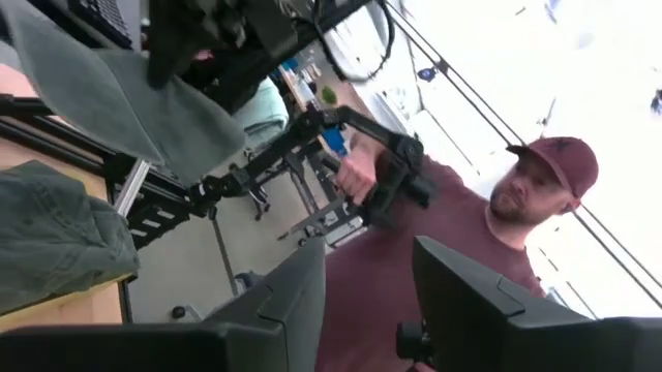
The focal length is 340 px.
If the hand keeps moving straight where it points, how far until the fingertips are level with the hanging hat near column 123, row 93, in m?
Around 0.202 m forward.

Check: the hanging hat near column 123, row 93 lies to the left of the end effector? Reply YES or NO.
YES

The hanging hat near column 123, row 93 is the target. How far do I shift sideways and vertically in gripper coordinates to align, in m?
You'd move 0.193 m left and 0.035 m up.

